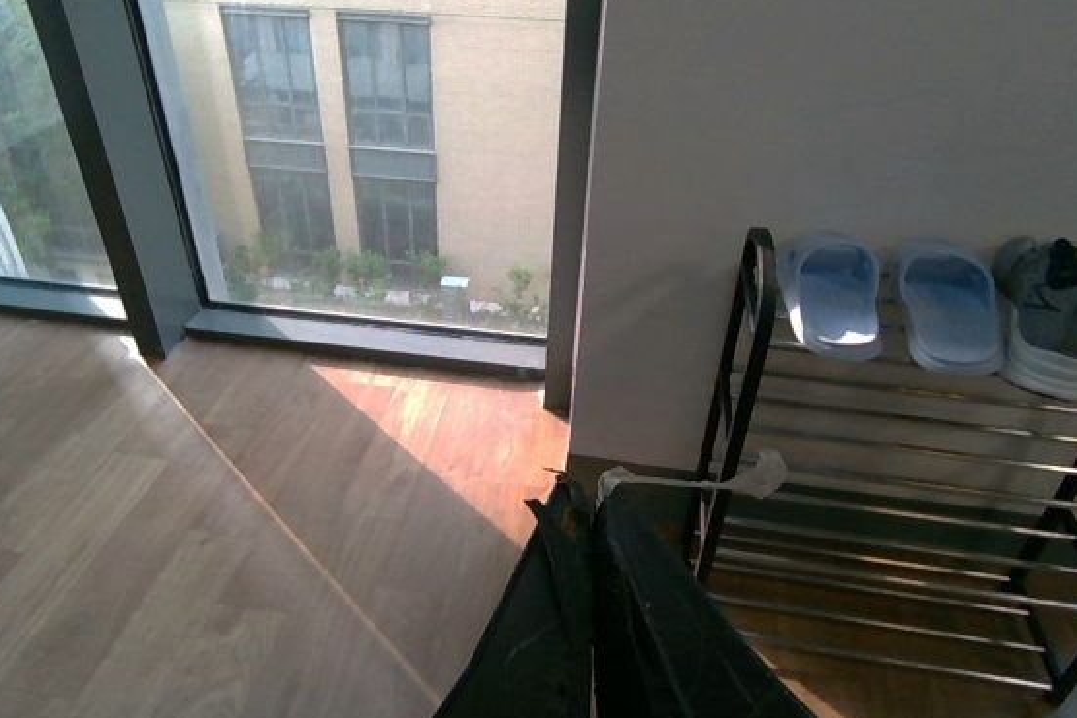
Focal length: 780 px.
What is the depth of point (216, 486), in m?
1.279
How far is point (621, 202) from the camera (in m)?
0.892
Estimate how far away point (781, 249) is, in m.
0.885
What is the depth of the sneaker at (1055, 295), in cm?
78.0
